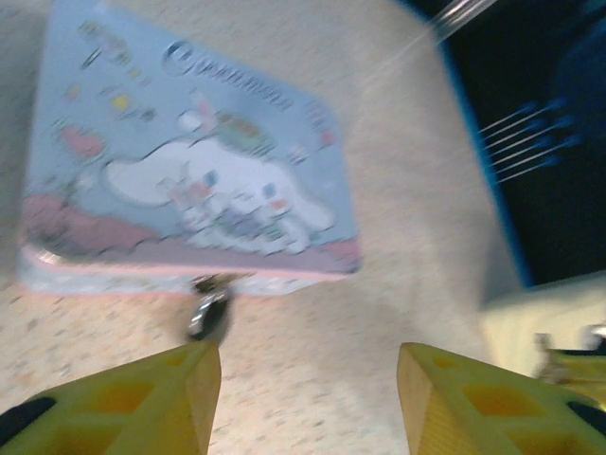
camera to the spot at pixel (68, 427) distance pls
Approximately 0.057 metres
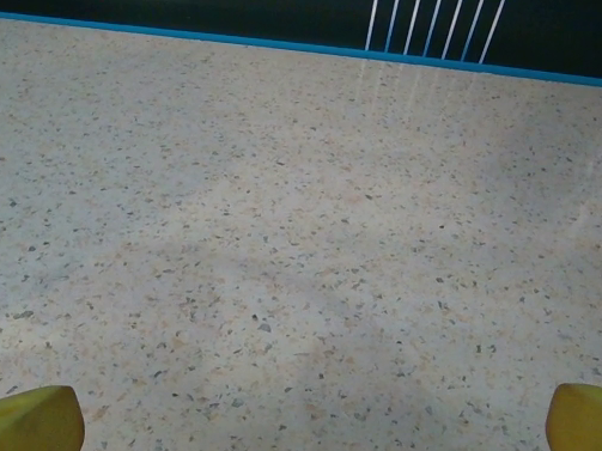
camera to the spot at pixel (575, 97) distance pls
Approximately 0.390 metres
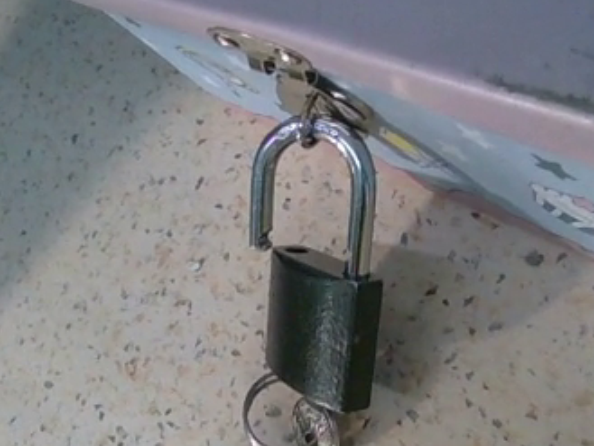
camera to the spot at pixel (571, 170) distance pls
Approximately 0.098 metres
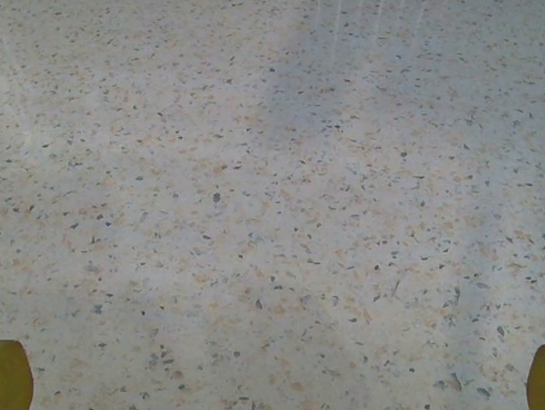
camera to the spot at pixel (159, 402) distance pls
Approximately 0.167 metres
